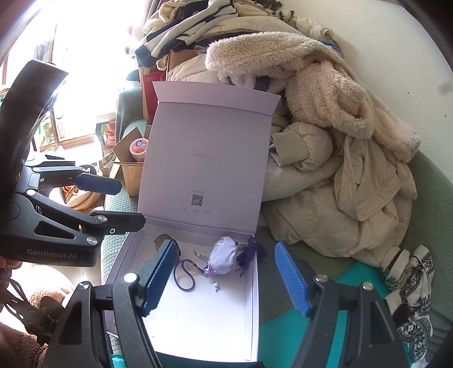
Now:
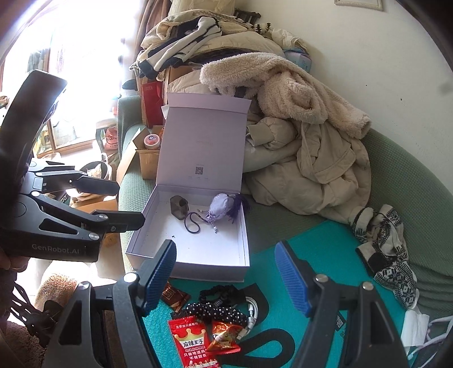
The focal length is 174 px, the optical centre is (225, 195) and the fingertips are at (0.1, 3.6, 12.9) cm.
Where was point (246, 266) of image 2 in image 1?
[252, 360]
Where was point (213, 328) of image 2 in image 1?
out of view
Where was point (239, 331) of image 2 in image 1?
out of view
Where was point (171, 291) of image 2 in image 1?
out of view
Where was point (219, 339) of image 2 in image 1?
out of view
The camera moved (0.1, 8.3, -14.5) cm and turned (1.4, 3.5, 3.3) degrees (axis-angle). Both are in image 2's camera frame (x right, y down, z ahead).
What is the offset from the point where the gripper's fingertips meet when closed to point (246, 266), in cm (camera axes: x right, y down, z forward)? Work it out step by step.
Match in image 1: (252, 360)
Lens distortion: too large to triangulate
Estimated depth ~ 28.0 cm
Right of the camera ~ 3.7 cm
Down from the camera ~ 12.2 cm
From the fingertips = (right, down, depth) - fingertips = (3.7, 12.2, 28.0) - (0.1, 3.6, 12.9) = (3.6, 8.6, 15.1) cm
Would closing now pinch that exact spot? no
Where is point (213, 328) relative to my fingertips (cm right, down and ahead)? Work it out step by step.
Match in image 1: out of view, so can't triangulate
Estimated depth ~ 22.2 cm
Right of the camera ~ -2.0 cm
Down from the camera ~ 21.7 cm
From the fingertips = (right, down, depth) - fingertips = (-2.0, 21.7, 22.2) - (0.1, 3.6, 12.9) = (-2.1, 18.1, 9.3) cm
Would closing now pinch that exact spot? no
